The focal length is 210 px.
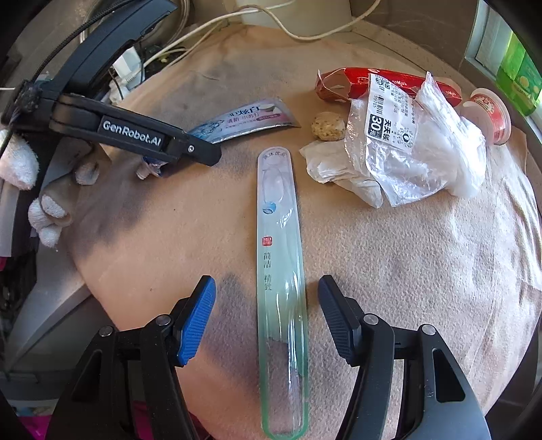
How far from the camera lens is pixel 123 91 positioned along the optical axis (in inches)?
9.11

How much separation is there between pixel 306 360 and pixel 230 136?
0.578 ft

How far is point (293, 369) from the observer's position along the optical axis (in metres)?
0.099

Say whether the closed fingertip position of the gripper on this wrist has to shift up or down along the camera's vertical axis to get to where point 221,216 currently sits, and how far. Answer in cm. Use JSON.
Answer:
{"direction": "up", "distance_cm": 4.3}

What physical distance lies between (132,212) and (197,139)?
0.096m

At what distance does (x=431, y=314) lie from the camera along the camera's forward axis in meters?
0.096

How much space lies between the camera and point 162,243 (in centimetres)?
15.3

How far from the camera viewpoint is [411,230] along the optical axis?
0.120 m

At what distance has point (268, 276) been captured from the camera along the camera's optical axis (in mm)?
126

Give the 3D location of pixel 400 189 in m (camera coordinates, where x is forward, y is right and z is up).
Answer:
(0.118, 0.089, 0.024)

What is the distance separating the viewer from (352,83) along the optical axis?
0.115 m

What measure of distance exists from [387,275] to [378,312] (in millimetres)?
24

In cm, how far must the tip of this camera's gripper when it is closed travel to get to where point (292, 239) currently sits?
3.1

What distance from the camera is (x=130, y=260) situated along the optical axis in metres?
0.151

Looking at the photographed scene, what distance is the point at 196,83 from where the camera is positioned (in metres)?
0.239

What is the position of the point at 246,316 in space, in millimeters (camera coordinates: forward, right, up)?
(118, -13, -56)

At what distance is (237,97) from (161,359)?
0.250 meters

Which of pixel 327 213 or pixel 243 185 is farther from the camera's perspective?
pixel 243 185

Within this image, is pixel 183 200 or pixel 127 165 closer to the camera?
pixel 183 200

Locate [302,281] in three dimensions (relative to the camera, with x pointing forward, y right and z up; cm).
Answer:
(12.1, 2.1, -3.4)

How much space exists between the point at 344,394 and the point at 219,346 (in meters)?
0.084

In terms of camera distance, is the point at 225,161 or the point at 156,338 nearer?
the point at 156,338

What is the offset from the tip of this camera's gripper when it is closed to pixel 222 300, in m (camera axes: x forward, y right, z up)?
(-0.003, -0.030, -0.012)

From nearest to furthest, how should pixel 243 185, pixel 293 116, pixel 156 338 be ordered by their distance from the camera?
pixel 156 338 → pixel 243 185 → pixel 293 116

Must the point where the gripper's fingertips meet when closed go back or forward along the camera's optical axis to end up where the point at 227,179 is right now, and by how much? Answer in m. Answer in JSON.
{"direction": "forward", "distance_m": 0.038}

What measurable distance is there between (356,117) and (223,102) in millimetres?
159

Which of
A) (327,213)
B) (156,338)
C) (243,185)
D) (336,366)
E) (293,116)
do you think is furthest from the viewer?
(293,116)
